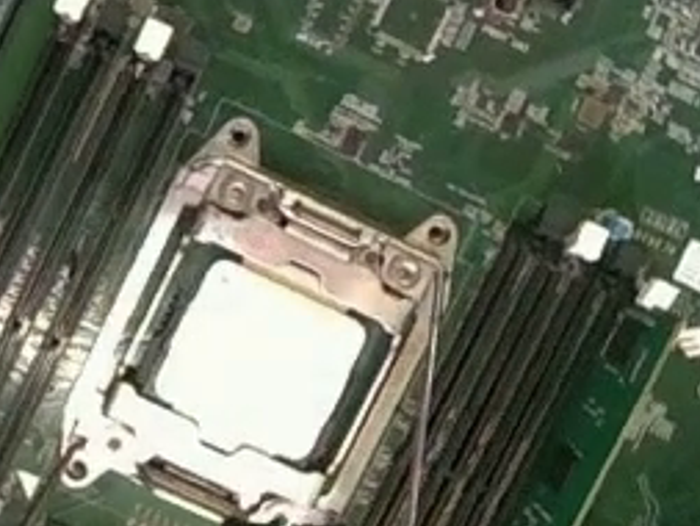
Question: Compute the depth of the cpu socket in camera coordinates.
[A] 15.8 cm
[B] 47.2 cm
[C] 27.3 cm
[D] 9.2 cm
Answer: [C]

Question: Would you mind estimating how wide the cpu socket is?
[A] 7.8 cm
[B] 4.3 cm
Answer: [A]

